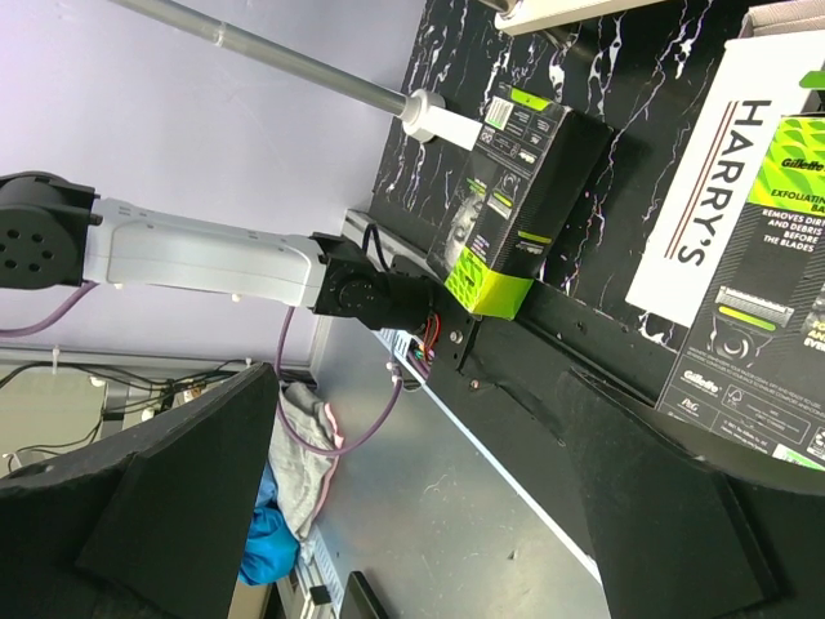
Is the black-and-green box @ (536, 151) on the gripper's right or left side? right
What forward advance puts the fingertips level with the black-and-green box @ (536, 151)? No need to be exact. 0.27 meters
